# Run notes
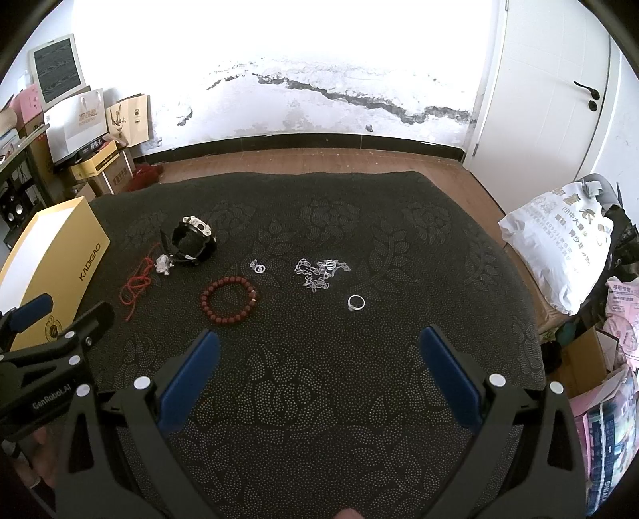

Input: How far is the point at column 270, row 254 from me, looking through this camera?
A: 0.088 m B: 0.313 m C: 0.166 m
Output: B
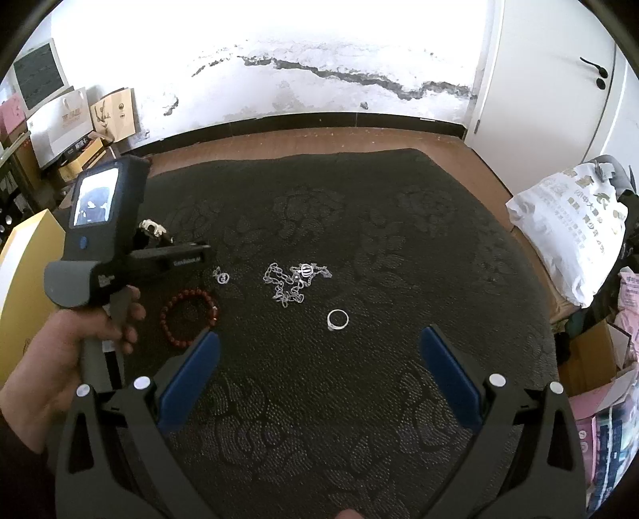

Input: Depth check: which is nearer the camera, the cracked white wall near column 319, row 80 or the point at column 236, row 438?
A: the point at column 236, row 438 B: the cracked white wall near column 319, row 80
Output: A
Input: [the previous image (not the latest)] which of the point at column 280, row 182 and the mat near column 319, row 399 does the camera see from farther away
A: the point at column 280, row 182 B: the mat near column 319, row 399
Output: A
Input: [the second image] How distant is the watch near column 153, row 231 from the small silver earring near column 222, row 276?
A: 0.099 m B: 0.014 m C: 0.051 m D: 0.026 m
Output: A
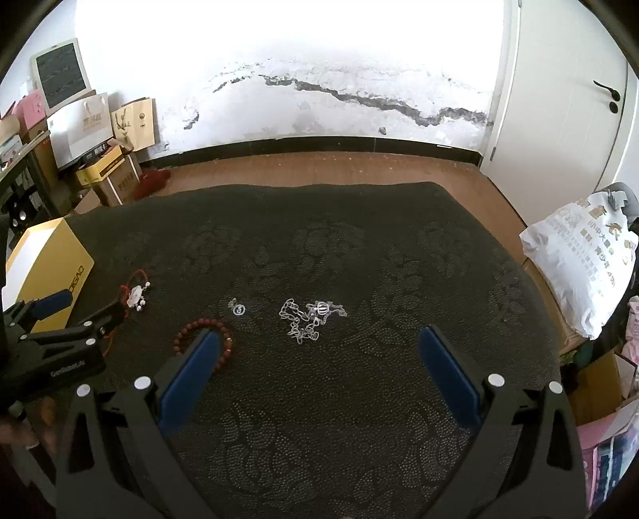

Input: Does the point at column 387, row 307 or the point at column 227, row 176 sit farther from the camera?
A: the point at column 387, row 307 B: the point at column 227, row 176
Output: B
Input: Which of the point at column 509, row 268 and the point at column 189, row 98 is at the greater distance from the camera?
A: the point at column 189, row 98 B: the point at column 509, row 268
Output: A
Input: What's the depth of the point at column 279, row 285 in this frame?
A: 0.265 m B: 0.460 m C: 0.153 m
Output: A
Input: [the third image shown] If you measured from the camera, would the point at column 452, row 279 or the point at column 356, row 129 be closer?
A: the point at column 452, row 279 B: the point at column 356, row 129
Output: A
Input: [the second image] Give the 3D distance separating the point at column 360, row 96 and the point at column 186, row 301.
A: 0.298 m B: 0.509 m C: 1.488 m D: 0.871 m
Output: C
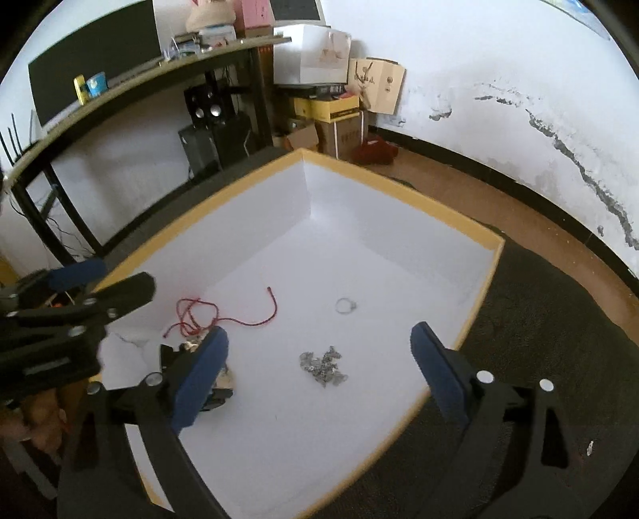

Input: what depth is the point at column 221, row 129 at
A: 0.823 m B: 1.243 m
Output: A
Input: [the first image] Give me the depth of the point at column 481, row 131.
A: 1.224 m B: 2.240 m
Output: A
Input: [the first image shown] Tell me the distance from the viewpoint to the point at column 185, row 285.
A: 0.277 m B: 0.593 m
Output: A
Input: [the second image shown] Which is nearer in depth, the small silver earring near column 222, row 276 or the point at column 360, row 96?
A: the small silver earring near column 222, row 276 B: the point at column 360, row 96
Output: A
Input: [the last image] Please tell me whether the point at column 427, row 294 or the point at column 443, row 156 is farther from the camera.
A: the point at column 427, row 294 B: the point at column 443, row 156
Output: B
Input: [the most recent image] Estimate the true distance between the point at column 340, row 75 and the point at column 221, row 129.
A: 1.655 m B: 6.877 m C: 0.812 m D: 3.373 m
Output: C
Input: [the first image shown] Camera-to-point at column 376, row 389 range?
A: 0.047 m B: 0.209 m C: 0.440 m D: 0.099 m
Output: B
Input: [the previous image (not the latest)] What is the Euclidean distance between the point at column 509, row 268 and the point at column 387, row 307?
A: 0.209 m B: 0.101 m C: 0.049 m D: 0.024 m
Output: A
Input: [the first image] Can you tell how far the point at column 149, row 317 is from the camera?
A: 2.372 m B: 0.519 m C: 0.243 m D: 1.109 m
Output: C
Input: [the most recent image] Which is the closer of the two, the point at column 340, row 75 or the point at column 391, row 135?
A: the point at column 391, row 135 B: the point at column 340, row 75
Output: B
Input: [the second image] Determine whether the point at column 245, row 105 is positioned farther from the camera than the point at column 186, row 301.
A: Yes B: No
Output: A
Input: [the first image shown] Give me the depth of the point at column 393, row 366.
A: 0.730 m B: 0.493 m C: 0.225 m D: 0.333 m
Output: C
